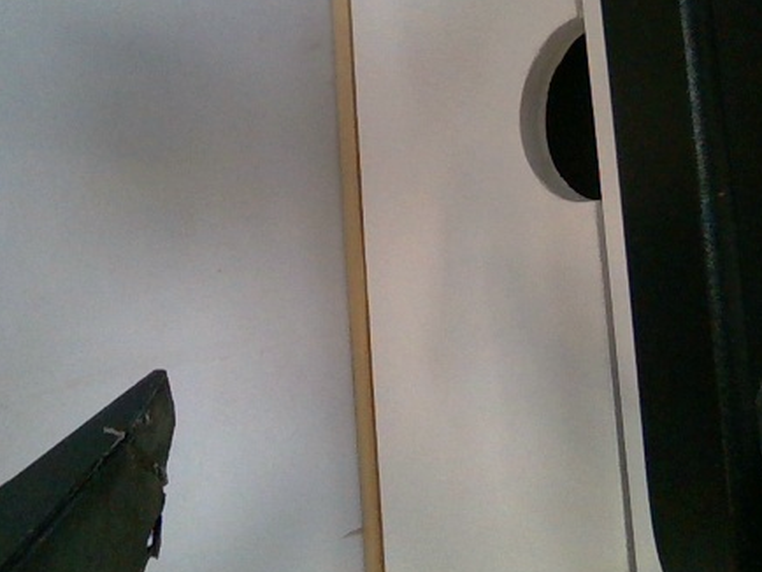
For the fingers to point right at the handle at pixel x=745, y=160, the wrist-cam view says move up.
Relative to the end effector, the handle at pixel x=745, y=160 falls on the right.
